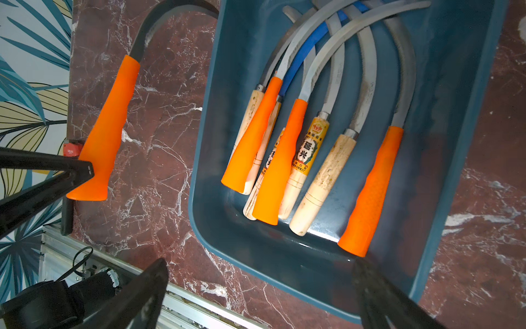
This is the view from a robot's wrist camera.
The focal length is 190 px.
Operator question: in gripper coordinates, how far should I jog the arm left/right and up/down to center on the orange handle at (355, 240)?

4.4 inches to the right, 3.3 inches down.

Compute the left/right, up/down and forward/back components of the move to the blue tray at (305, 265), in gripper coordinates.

2.2 inches to the right, 4.6 inches down, 3.4 inches forward.

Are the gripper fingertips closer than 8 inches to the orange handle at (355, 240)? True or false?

True.

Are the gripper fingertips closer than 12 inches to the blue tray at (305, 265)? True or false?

True.

